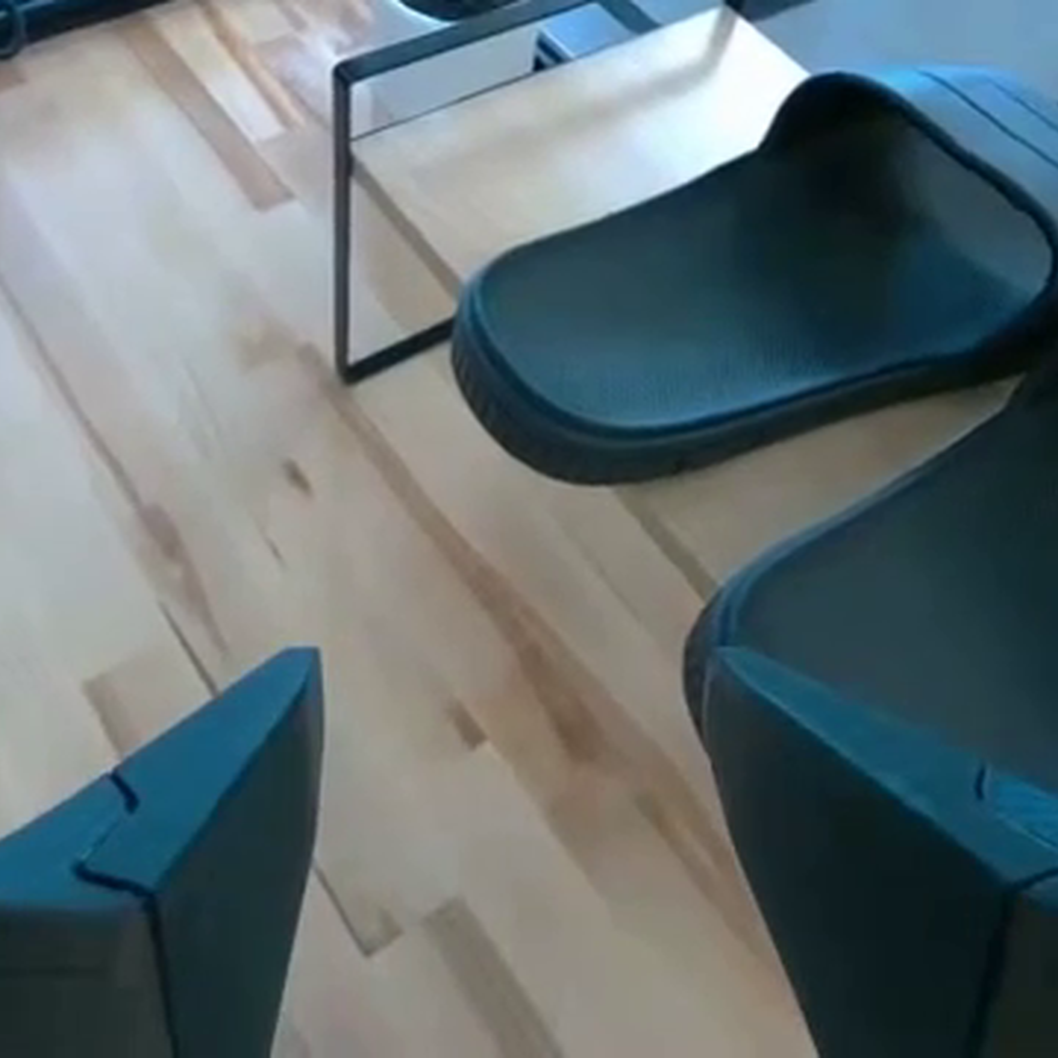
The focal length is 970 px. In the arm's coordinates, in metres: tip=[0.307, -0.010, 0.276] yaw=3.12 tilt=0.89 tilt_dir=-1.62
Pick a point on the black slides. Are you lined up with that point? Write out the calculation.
Black slides: at (850, 251)
Where the gripper would land if lowered vertically: (455, 968)
Gap right in the image ≈ 0.125 m
Gap up in the image ≈ 0.200 m
Image right, in the arm's axes = (cos(yaw), sin(yaw)) = (cos(3.12), sin(3.12)) = (-1.000, 0.022)
Image up, in the arm's axes = (-sin(yaw), cos(yaw)) = (-0.022, -1.000)
Move = gap right * image right + gap up * image up = 0.125 * (-1.000, 0.022) + 0.200 * (-0.022, -1.000) = (-0.129, -0.197) m
New position = tip + move = (0.307, -0.010) + (-0.129, -0.197) = (0.178, -0.207) m
Length of the move = sqrt((-0.129)^2 + (-0.197)^2) = 0.235 m
Lined up (within 0.02 m)? 0.235 >= 0.02, so no
